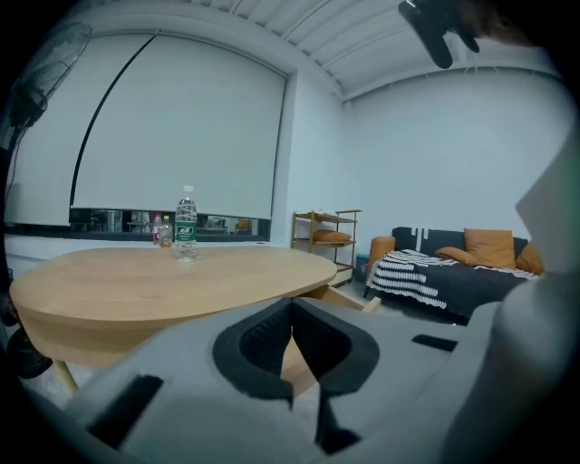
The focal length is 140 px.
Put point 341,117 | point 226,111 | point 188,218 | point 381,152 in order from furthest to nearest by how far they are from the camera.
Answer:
1. point 341,117
2. point 381,152
3. point 226,111
4. point 188,218

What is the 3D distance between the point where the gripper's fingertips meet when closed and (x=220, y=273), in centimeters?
28.6

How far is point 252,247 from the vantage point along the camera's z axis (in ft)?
2.29

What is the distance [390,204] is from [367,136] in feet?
3.51

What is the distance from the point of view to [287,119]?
1.24 metres

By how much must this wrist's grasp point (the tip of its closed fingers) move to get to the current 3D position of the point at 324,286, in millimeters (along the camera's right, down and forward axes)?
(90, 108, 270)

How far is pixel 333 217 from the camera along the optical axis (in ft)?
3.88

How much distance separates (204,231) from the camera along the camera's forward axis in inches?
46.89

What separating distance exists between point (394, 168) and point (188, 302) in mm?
2110

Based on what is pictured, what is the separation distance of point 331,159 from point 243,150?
41.98 inches

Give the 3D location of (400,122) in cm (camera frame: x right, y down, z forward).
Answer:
(145.1, -146.2, 124.6)

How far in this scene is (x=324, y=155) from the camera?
1.50 metres

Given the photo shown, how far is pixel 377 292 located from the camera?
3.899ft

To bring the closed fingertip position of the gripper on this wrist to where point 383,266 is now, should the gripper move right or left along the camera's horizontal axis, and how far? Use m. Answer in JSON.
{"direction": "right", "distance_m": 0.698}

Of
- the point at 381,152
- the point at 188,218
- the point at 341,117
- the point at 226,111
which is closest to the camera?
the point at 188,218

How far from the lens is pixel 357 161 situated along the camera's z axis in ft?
5.73

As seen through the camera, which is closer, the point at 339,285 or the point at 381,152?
the point at 339,285

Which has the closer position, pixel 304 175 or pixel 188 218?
pixel 188 218

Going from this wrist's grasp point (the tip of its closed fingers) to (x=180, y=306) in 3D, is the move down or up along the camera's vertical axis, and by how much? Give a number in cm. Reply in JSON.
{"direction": "down", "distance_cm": 6.1}

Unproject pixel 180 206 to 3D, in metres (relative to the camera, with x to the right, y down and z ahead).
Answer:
(-0.329, -0.077, 0.340)

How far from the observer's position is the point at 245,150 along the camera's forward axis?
1.13m

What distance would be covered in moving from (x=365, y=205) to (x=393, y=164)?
2.136ft

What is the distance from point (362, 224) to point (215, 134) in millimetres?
1933

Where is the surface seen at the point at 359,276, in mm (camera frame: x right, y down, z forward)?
(815, 541, 1508)

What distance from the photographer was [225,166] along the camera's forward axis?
1.04 m

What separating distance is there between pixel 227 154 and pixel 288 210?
2.449 feet

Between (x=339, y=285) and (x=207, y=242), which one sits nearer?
(x=207, y=242)
